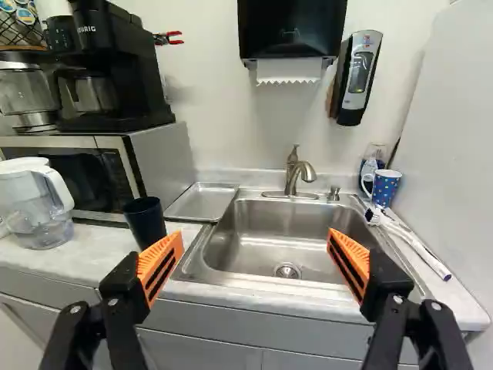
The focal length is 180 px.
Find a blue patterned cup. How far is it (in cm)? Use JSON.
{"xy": [386, 180], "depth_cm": 63.4}
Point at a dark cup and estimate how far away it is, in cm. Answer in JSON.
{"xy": [149, 227], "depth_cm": 42.5}
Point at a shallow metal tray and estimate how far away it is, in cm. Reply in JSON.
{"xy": [206, 200], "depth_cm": 74.3}
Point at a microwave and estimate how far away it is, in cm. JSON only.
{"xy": [108, 169], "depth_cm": 51.7}
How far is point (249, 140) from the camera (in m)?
0.810
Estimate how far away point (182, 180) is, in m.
0.754
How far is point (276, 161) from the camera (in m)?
0.837
